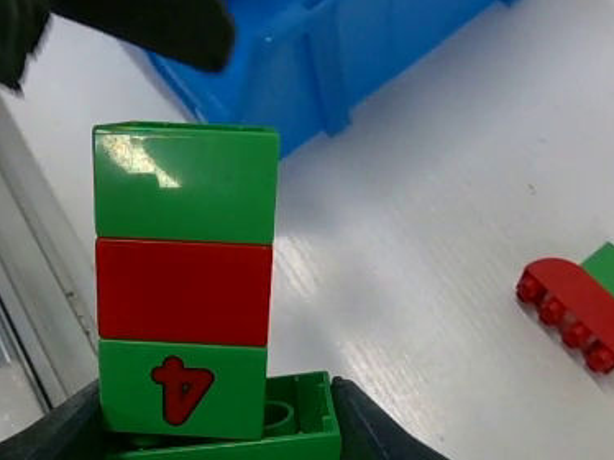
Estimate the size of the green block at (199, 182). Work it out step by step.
True size ≈ 3.1 cm
Opposite edges: (93, 178), (275, 186)
Size in the image = √((275 − 93)² + (186 − 178)²) = 182 px
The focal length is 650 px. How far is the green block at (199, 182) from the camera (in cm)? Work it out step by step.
Depth = focal length × true size ÷ size in the image = 650 × 3.1 ÷ 182 = 11.1 cm
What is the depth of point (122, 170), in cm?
10.9
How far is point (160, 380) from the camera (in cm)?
12.1
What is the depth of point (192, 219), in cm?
11.1
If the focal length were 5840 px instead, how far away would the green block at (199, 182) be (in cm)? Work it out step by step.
Depth = focal length × true size ÷ size in the image = 5840 × 3.1 ÷ 182 = 99.5 cm
